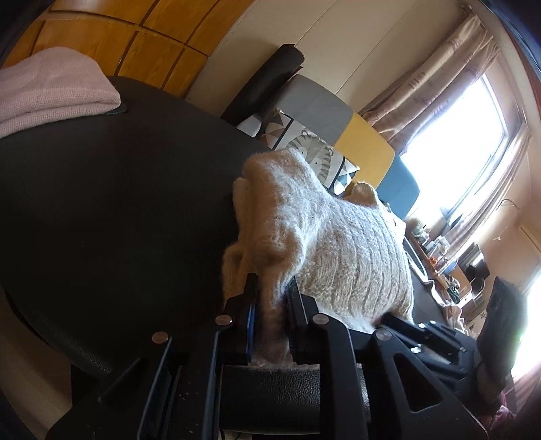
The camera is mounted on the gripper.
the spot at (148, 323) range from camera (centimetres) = 8.6
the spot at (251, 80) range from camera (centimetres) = 91.1
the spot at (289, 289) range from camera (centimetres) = 10.3
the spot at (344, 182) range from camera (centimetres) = 96.1
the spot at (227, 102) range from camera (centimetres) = 111.0
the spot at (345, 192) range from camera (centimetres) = 105.3
